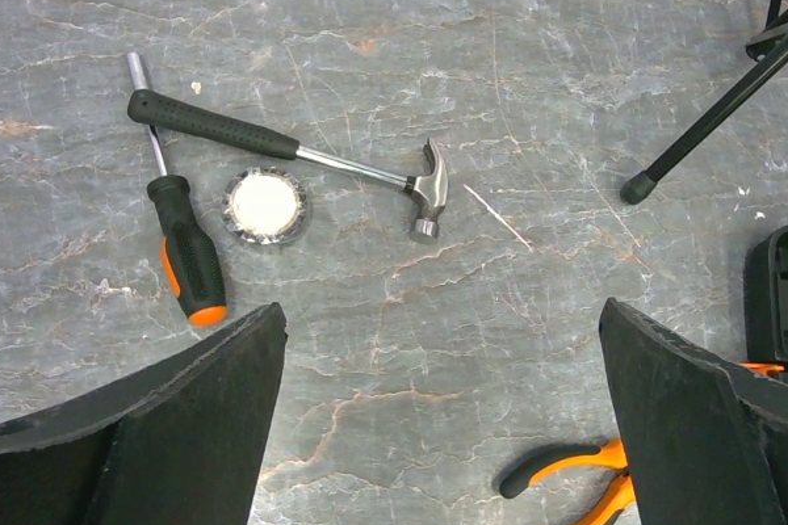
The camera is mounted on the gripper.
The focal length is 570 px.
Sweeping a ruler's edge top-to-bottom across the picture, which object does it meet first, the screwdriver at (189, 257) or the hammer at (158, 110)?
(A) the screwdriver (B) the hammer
(B)
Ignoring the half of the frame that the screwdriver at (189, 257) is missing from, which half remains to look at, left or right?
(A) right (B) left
(B)
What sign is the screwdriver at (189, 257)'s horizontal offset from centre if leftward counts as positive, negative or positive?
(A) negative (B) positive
(B)
